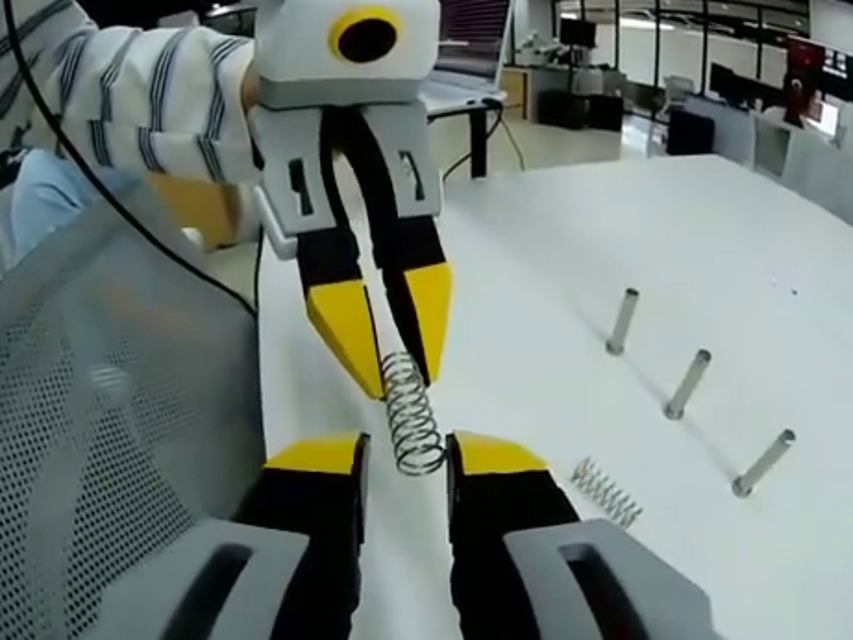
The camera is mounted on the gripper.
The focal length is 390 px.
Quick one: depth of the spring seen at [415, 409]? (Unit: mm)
Approx. 132 millimeters.

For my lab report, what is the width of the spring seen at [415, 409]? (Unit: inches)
Approx. 0.7 inches.

